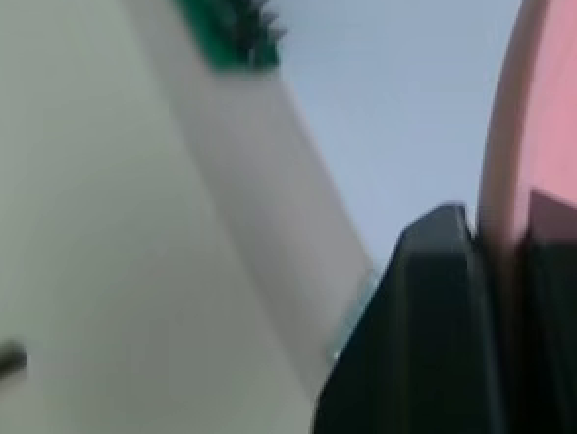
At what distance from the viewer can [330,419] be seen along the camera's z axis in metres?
0.067

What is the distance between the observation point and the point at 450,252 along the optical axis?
2.97 inches

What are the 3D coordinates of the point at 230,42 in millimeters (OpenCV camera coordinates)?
(-43, -133, 599)

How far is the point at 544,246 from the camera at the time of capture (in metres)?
0.075

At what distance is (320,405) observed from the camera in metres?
0.068

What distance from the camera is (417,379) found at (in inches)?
2.54

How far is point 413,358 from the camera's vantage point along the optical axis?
0.066 meters

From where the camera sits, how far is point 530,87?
0.082 metres

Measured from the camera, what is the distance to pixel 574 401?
0.204 ft

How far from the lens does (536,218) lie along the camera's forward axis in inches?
3.13
